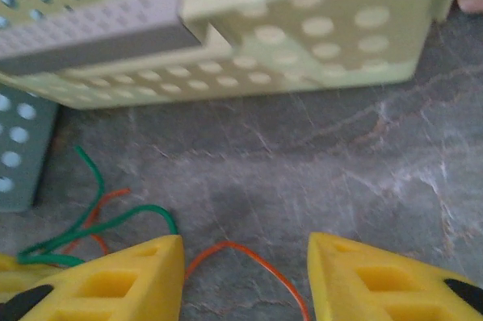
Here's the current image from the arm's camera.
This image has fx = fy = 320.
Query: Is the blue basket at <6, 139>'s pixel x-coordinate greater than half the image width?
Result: no
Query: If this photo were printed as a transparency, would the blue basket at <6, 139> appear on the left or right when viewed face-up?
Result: left
